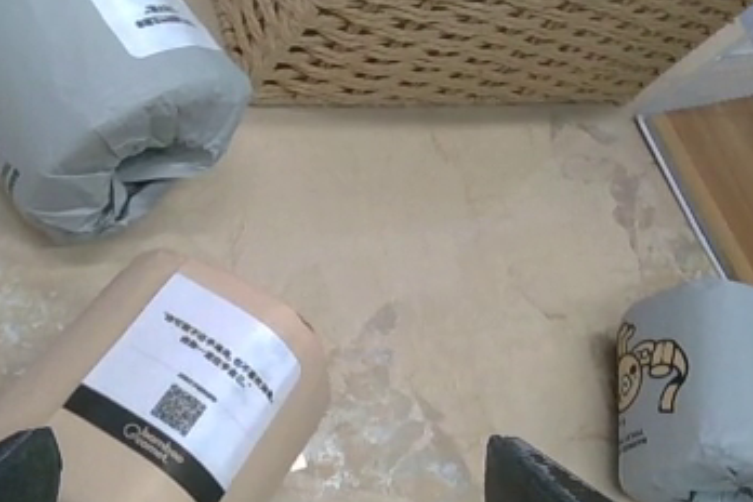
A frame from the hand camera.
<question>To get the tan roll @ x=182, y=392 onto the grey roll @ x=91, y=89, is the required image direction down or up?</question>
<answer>up</answer>
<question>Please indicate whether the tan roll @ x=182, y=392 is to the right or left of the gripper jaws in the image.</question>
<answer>left</answer>
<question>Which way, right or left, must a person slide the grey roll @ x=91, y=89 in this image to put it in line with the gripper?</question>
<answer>right</answer>
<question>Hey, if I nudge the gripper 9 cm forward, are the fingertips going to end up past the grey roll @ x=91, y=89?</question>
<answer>No.</answer>
